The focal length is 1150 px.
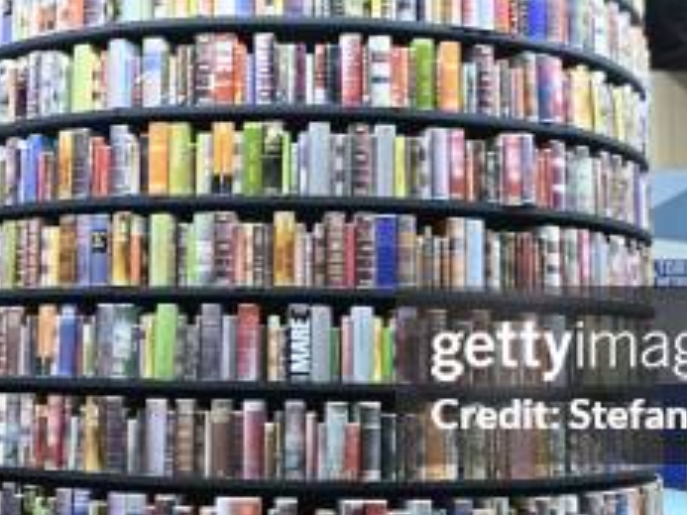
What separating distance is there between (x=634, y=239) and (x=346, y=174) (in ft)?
5.31

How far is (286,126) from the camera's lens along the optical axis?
14.8 feet

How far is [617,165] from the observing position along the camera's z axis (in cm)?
520

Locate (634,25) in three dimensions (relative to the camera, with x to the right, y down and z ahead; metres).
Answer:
(1.37, -1.10, 5.52)

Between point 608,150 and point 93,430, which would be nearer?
point 93,430

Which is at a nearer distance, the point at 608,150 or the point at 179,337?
the point at 179,337

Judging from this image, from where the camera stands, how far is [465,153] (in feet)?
15.1

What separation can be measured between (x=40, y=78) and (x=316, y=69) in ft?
3.87

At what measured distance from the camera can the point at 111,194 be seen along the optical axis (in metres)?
4.50

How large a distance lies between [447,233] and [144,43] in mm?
1434

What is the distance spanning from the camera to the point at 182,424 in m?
4.34

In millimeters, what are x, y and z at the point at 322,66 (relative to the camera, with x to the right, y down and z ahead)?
(-84, -747, 4478)

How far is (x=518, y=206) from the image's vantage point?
4.70 m

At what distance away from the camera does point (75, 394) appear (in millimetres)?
4591

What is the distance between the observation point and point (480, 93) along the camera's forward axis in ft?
15.3

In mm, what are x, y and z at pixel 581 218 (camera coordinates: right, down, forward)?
(986, -168, 4929)

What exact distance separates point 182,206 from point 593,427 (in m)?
1.89

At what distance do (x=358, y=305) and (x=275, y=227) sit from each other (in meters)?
0.43

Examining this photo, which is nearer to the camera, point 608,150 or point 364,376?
point 364,376

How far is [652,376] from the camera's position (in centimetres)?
502

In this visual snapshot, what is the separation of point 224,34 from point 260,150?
510mm
